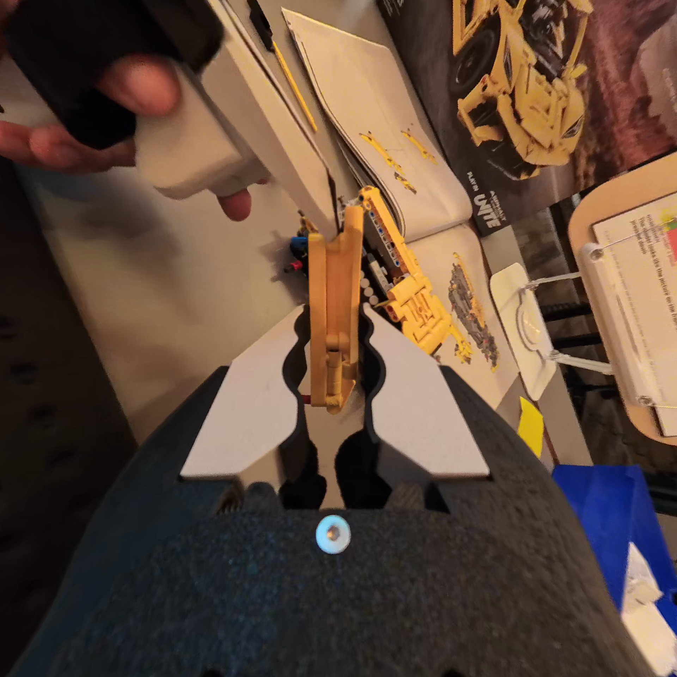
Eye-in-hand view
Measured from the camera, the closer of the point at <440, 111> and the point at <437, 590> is the point at <437, 590>.
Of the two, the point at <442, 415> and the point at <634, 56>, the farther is the point at <634, 56>.
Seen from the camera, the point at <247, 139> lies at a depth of 9 cm.
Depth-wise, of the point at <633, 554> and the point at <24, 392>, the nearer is the point at <24, 392>.
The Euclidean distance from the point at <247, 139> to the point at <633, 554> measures 59 cm.
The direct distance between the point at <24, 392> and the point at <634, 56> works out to 58 cm.
